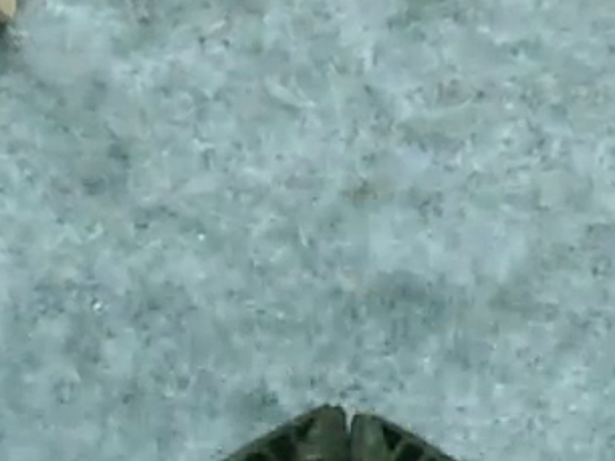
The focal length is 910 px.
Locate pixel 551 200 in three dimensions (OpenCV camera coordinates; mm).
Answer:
(37, -5, 136)

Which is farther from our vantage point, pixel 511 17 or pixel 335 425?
pixel 511 17

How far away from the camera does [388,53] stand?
143 millimetres

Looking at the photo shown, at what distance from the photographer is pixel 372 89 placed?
14.3 cm

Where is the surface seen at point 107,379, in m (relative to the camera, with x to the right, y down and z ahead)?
(-0.030, 0.022, 0.140)

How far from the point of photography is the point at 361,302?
13.7cm

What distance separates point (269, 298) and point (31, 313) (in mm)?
36

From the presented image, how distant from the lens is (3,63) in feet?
0.497

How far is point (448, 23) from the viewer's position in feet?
0.469

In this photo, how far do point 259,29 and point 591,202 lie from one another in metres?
0.059

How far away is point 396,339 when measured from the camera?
13.5cm

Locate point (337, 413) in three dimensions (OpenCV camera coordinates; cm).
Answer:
(0.4, 2.5, 12.4)

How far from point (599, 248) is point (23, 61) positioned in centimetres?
9.5

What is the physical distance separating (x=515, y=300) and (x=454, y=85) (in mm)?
35

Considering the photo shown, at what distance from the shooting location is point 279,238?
14.0 cm

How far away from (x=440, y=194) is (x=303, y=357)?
0.032m

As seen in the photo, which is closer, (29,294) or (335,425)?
(335,425)

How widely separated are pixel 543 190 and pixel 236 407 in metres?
0.057

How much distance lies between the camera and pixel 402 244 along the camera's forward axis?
138 millimetres

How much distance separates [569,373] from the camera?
0.432 ft
